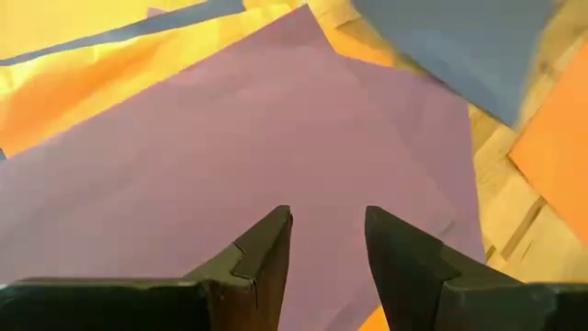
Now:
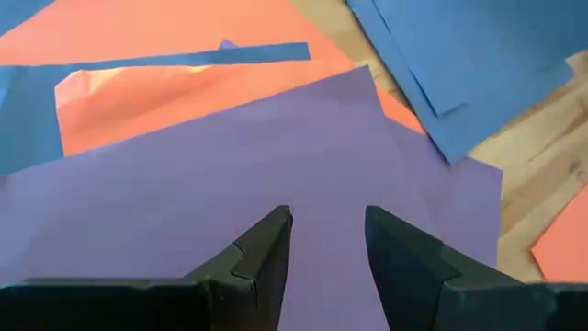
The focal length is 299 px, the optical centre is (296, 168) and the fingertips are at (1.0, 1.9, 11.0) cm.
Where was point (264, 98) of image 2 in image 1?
[204, 60]
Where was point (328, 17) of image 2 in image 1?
out of view
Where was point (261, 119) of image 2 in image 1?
[205, 82]
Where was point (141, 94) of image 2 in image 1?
[71, 79]
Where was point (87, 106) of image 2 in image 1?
[15, 102]
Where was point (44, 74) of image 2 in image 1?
out of view
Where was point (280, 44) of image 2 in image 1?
[208, 1]
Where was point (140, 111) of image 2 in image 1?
[74, 98]
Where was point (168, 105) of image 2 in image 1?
[104, 86]
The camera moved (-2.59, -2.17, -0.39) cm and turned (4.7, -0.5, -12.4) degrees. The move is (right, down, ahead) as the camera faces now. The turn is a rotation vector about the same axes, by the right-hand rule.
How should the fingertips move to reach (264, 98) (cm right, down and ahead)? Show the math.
In image 1: (204, 60)
Lens distortion: small
Corrected for the turn = (204, 60) rotated by (-4.7, 0.5, 12.4) degrees = (231, 71)
Shift in x = 231 − 264 = -33 px
Pixels from centre = 231 − 296 = -65 px
Depth = (focal length × move right − pixels from centre × move ahead) / shift = (299 × (-2.59) − (-65) × (-0.39)) / (-33) = (-774.41 − 25.35) / (-33) = -799.76 / (-33) = 24.2 cm
Right of the camera = (x − centre x) × depth / focal length = (264 − 296) × 24.2 / 299 = -2.6 cm
Down from the camera = (y − centre y) × depth / focal length = (98 − 168) × 24.2 / 299 = -5.7 cm
Offset = (right, down, depth) − fingertips = (-2.6, -5.7, 24.2) − (1.0, 1.9, 11.0) = (-3.6, -7.6, 13.2) cm
Would the fingertips close on that exact spot? no
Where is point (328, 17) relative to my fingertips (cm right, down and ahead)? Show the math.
In image 1: out of view, so can't triangulate
Estimated depth ≈ 29.0 cm
Right of the camera ≈ 3.2 cm
Down from the camera ≈ -14.8 cm
Offset = (right, down, depth) − fingertips = (3.2, -14.8, 29.0) − (1.0, 1.9, 11.0) = (2.2, -16.7, 18.0) cm
Would the fingertips close on that exact spot? no
